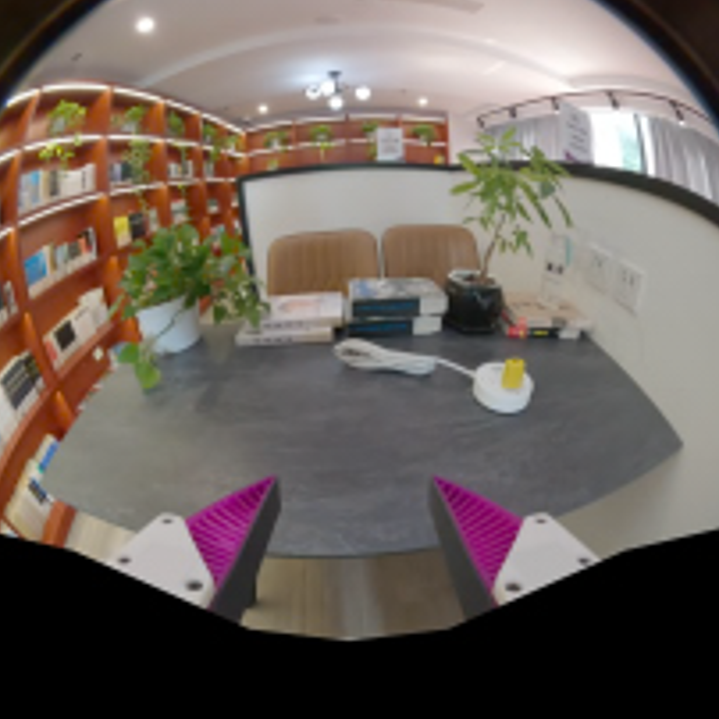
Q1. depth of the spot at pixel x=300, y=176
Use cm.
A1. around 140.5 cm

Q2. depth of the spot at pixel x=347, y=240
Use cm.
A2. around 107.9 cm

Q3. depth of the spot at pixel x=418, y=211
Use cm.
A3. around 152.6 cm

Q4. depth of the spot at pixel x=233, y=300
Use cm.
A4. around 65.8 cm

Q5. depth of the spot at pixel x=557, y=371
Use cm.
A5. around 52.4 cm

